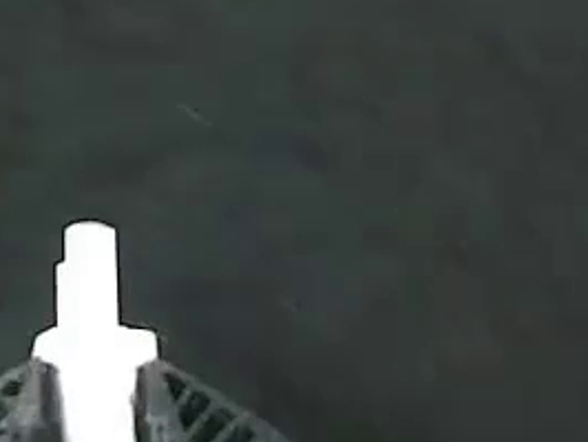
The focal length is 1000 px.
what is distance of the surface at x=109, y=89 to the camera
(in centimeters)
17.5 cm.

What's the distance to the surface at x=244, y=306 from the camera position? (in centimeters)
17.2 cm.

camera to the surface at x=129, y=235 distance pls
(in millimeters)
170 mm.

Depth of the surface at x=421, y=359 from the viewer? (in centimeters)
17.8 cm.

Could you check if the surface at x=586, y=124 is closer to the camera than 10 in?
Yes.

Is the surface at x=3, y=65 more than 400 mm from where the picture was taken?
No.

